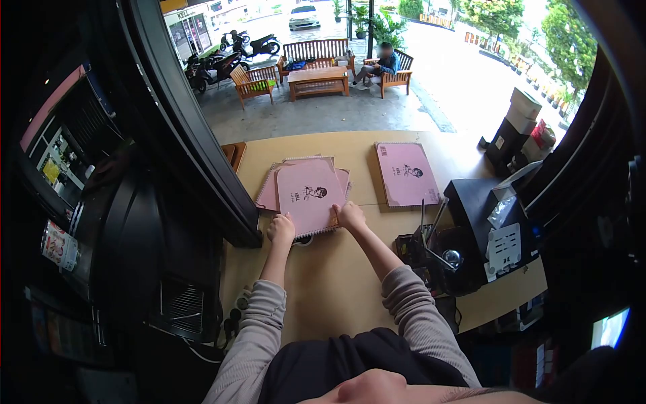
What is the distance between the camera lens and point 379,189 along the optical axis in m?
0.723

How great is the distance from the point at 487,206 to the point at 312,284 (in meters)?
0.657

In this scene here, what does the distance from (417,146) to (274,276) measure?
2.427 ft

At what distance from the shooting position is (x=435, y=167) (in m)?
0.776

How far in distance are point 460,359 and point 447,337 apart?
0.056 metres

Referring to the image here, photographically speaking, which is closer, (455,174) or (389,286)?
(389,286)

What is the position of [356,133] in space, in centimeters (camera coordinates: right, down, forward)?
(13.3, -33.8, 88.8)

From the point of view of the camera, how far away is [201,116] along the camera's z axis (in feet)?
1.127

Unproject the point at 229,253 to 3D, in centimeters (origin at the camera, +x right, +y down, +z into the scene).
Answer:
(-32.9, 15.2, 62.7)

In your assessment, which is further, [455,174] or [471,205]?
[455,174]

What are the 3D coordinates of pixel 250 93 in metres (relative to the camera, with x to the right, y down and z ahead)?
(-1.359, -2.048, 3.082)

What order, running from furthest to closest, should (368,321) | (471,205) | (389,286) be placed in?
(471,205) → (368,321) → (389,286)

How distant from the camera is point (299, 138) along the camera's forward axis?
902 mm

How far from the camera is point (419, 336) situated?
10.64 inches

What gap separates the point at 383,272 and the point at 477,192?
48.0cm

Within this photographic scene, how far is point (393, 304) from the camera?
0.390m

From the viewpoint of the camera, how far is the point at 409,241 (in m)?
0.608

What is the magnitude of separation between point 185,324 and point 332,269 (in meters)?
0.488

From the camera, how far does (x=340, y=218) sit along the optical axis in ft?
1.906

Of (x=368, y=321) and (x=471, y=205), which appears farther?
(x=471, y=205)

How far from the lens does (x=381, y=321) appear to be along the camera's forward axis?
20.08 inches

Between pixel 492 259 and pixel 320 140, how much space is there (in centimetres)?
82.0

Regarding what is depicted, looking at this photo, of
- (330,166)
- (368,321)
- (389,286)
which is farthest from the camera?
(330,166)
